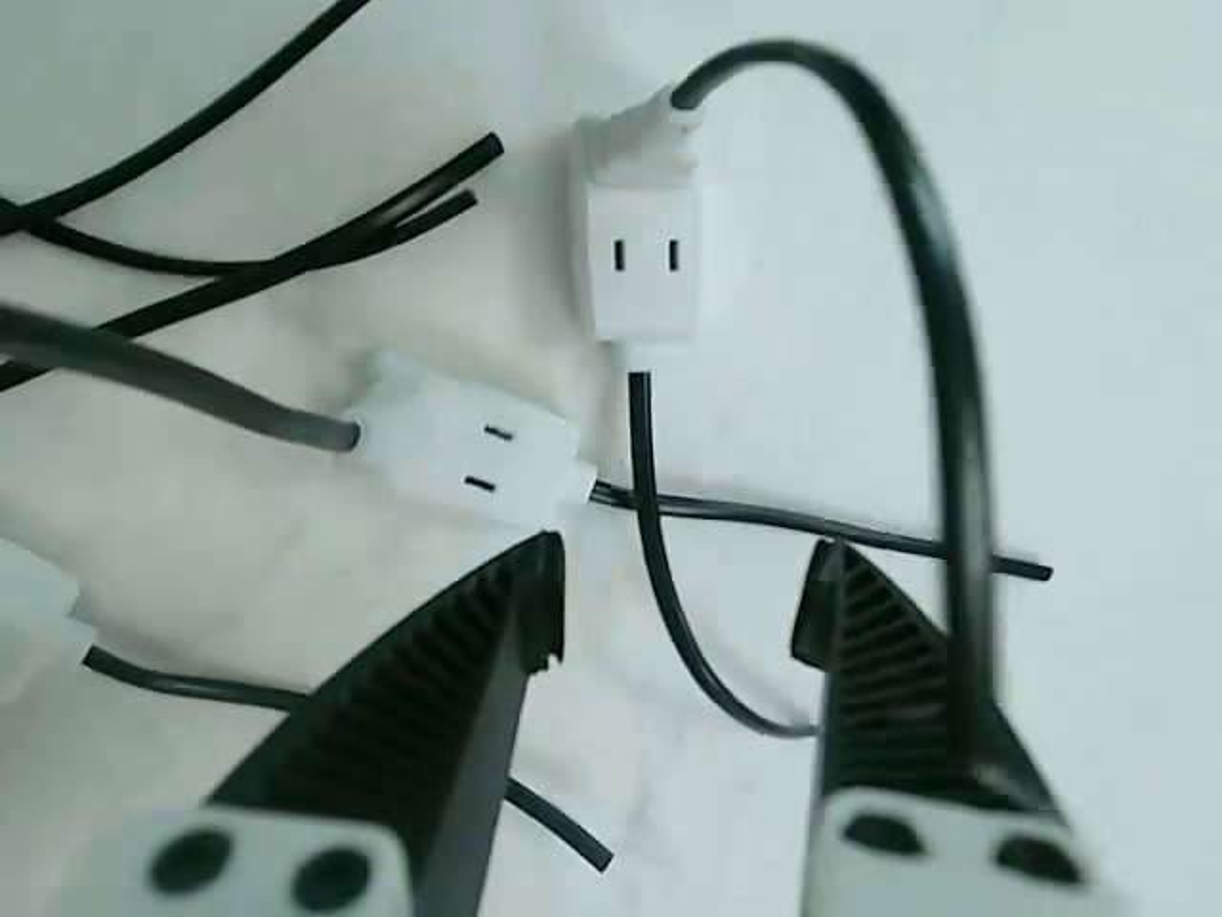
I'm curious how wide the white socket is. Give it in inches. 1.2
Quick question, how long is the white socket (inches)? 2.4
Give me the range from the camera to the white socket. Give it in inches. 7.6
